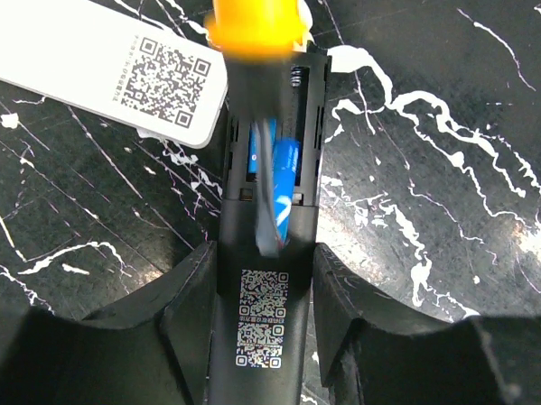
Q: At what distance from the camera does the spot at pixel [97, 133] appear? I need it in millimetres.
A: 143 millimetres
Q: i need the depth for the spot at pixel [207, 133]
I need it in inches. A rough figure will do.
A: 6 inches
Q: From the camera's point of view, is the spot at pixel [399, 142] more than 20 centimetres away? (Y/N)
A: N
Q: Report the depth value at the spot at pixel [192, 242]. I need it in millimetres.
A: 151 millimetres
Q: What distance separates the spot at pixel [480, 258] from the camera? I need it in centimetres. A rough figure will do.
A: 17 centimetres
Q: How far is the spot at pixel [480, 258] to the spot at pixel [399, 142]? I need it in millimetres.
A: 70 millimetres
